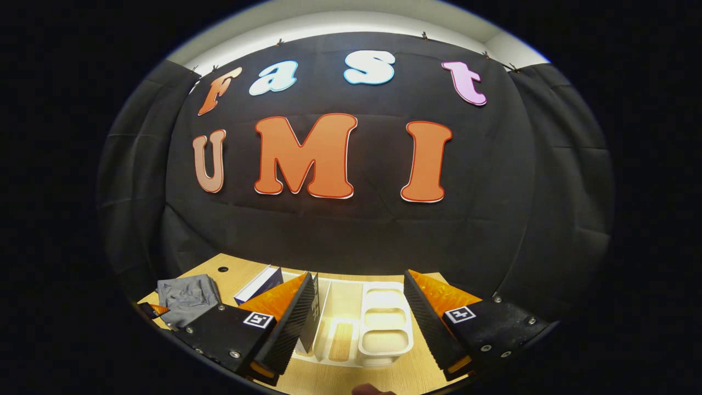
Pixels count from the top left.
The depth of the bookshelf seen at (x=383, y=323) is 0.269 m.
The point at (x=233, y=235) sits 0.701 m from the camera.
The blue book seen at (x=258, y=283) appears at a camera distance of 0.279 m.
Measured from the camera, the point at (x=361, y=291) is 0.406 m away.
In this image, the depth of the point at (x=345, y=300) is roughly 0.419 m.
